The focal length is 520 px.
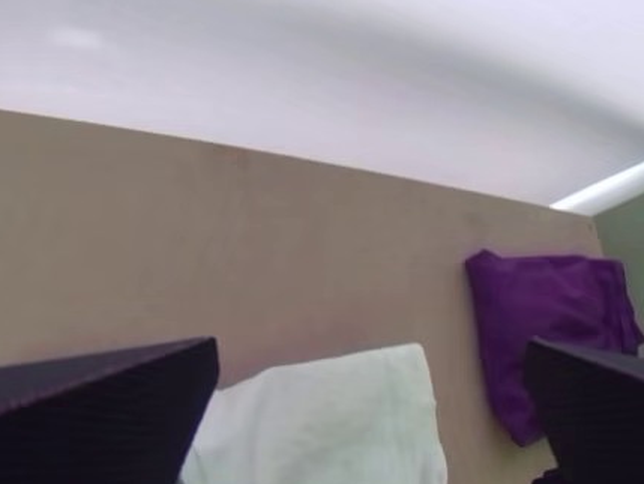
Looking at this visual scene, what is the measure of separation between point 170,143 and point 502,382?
396mm

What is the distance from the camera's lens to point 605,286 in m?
0.636

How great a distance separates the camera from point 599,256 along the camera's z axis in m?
0.752

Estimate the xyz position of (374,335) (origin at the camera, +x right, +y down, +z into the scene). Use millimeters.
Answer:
(48, 87, 472)

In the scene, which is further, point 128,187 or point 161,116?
point 161,116

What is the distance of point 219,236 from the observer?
0.425 metres

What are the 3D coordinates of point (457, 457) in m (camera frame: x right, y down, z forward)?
(0.130, 0.215, 0.470)

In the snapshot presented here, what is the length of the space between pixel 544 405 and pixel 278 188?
1.300 feet

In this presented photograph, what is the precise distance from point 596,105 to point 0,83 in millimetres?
716

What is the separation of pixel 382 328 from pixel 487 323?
0.127 meters

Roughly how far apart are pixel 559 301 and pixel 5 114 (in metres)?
0.594

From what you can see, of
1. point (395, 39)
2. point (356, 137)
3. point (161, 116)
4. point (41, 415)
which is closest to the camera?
point (41, 415)

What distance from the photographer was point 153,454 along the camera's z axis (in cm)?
8.1

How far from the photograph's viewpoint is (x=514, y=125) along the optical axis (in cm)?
64.8

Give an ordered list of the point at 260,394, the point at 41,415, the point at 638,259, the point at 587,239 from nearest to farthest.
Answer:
the point at 41,415
the point at 260,394
the point at 587,239
the point at 638,259

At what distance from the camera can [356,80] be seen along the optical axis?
0.510 meters

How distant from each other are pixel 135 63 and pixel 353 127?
26.5 cm

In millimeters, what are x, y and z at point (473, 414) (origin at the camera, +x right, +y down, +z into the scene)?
(154, 180, 501)

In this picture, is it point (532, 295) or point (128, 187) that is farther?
point (532, 295)

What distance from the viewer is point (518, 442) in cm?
47.7

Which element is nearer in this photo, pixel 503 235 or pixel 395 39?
pixel 395 39

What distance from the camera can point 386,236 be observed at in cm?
52.2

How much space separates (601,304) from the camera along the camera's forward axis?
0.620m
